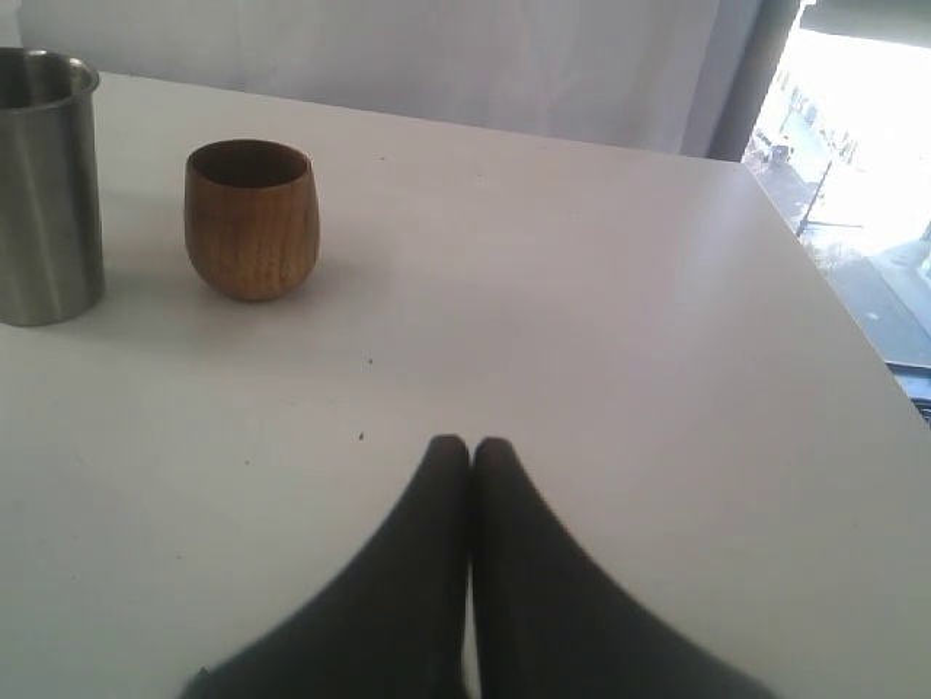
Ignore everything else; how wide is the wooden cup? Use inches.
Roughly 3.1 in.
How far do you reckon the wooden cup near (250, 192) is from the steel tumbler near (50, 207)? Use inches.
Roughly 3.9 in.
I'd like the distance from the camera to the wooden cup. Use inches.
Roughly 16.0 in.
